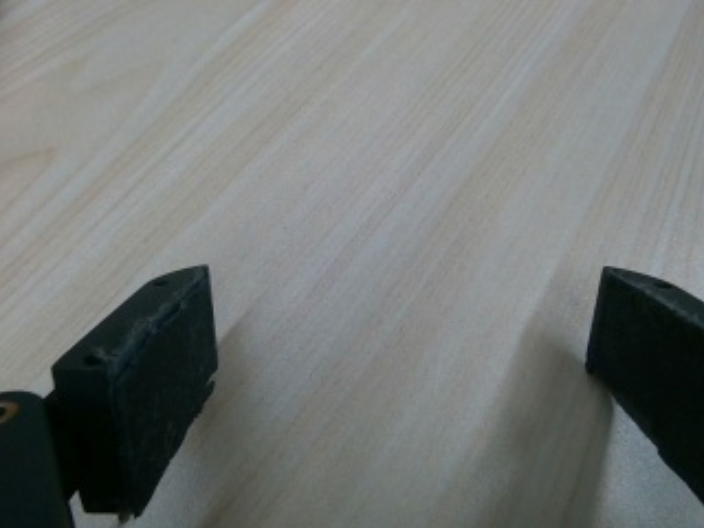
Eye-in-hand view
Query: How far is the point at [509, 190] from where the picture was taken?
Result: 12.4 cm.
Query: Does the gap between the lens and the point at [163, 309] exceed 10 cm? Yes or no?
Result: No.
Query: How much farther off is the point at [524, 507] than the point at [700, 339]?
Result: 2.6 cm.
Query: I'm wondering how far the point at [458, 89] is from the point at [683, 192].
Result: 6.7 cm.
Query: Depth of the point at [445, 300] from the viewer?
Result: 11.0 cm.
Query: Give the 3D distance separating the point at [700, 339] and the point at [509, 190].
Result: 6.8 cm.
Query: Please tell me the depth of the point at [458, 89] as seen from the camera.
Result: 14.2 cm.
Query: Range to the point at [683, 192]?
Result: 12.4 cm.
